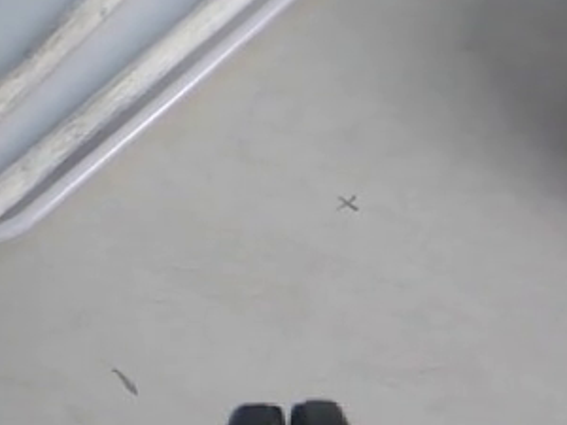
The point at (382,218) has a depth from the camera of 34.9 centimetres.
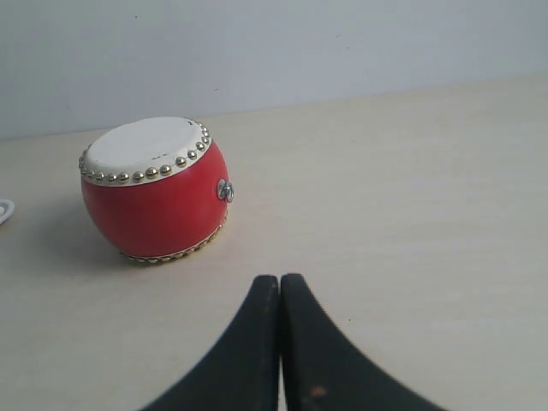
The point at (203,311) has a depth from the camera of 35.1 centimetres.
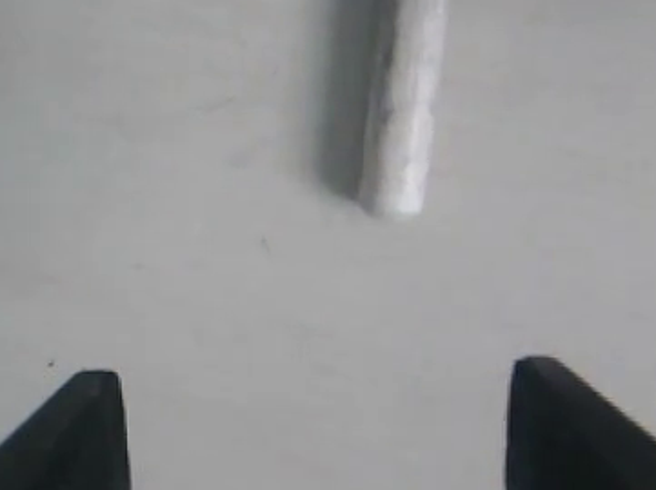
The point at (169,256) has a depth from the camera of 20.4 centimetres.
